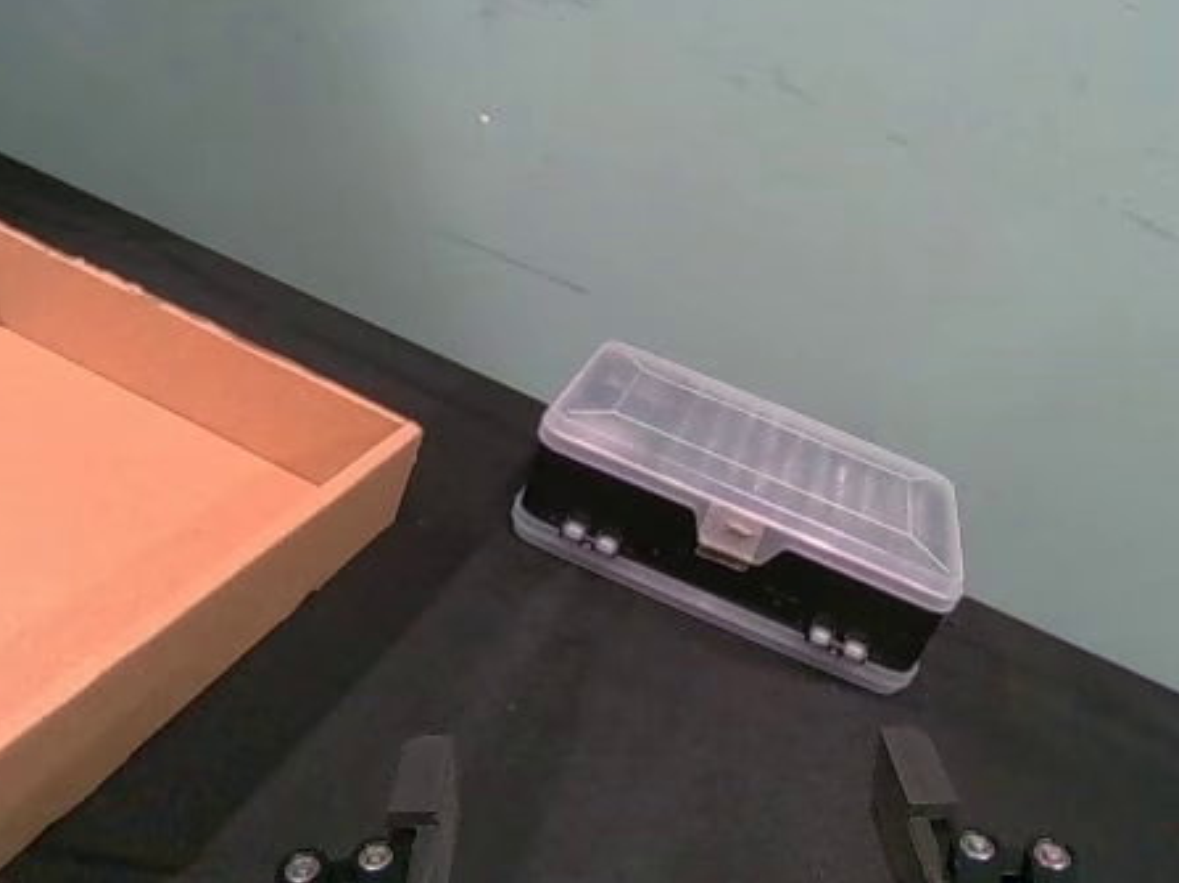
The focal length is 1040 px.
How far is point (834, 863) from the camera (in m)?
0.292
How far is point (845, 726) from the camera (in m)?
0.345
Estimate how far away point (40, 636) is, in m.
0.268
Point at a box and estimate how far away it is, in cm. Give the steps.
Location: (753, 507)
Edges: (539, 428), (957, 604)
Apparent size = √((957 - 539)² + (604 - 428)²) = 454 px
Physical size ≈ 15.1 cm
Depth = focal length · physical size / apparent size = 1040 · 15.1 / 454 = 34.6 cm
